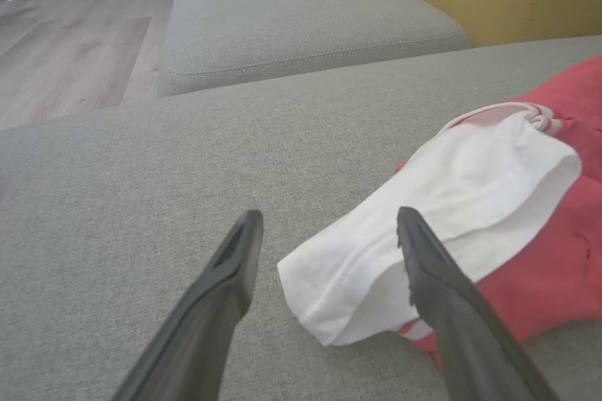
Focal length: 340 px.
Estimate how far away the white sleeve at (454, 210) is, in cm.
13.8
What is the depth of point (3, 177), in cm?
26.4
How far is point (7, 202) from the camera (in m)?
0.237
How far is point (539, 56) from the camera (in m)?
0.385
